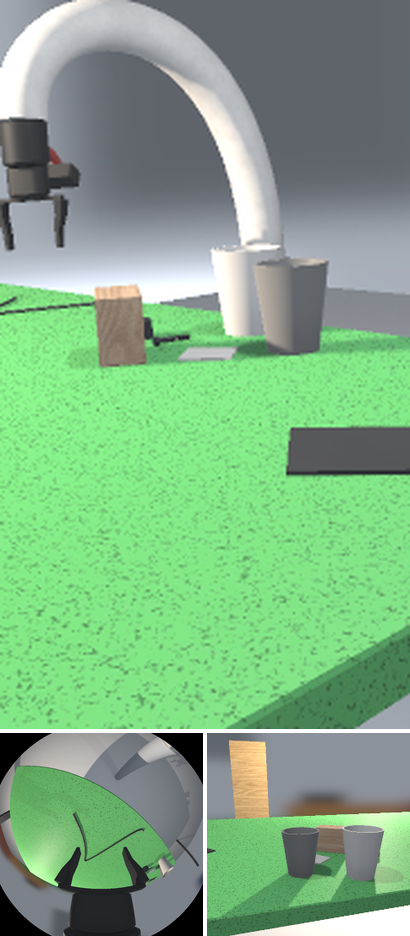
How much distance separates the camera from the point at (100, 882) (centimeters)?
About 37.5cm.
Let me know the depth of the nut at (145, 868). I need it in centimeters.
About 29.1cm.
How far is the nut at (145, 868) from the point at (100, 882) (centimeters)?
About 28.1cm.
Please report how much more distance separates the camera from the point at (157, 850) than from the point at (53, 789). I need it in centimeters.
About 12.5cm.
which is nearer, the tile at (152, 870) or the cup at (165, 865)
The cup.
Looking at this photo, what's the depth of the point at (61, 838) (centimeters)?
About 19.3cm.
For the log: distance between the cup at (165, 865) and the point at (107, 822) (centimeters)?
About 38.2cm.
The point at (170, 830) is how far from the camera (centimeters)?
About 109.2cm.
